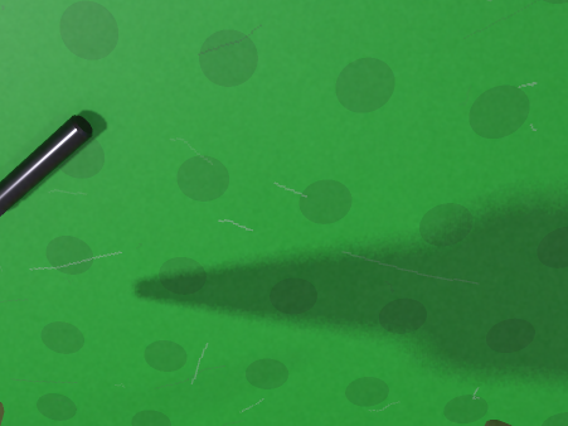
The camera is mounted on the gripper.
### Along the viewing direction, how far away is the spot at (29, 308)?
16.0 centimetres

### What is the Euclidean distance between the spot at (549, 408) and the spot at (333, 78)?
11.8 centimetres

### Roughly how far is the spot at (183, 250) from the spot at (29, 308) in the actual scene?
4.6 centimetres

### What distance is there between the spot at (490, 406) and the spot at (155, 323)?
9.7 centimetres

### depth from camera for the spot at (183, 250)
15.2 centimetres

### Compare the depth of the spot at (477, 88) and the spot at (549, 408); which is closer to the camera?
The spot at (477, 88)

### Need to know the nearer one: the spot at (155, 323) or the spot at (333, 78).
The spot at (333, 78)

